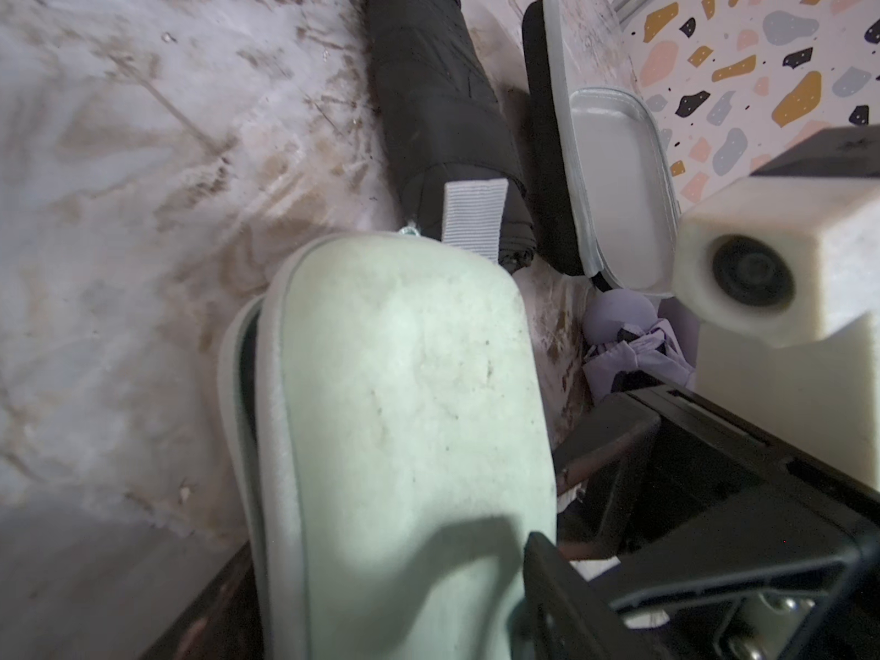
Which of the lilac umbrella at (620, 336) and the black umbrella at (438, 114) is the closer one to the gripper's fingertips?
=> black umbrella
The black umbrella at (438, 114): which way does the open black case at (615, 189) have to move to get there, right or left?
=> left
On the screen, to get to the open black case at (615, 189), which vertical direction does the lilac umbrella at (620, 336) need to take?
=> up
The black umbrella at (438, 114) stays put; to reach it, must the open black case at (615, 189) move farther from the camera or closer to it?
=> closer
